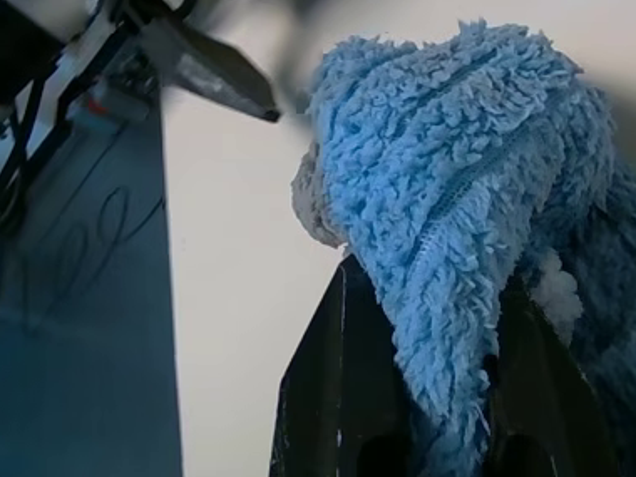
Say how far the rag located at [467, 171] is from the point at [337, 313]. Round it.
=> 0.03 m
Estimate the true distance between the point at [512, 320] and the point at [502, 10]. Round it.
=> 0.12 m
I want to know how far the rag located at [467, 171] is from the camera. Round it.
=> 0.09 m
camera to the point at [387, 429] distance pls
Round it.
=> 0.08 m
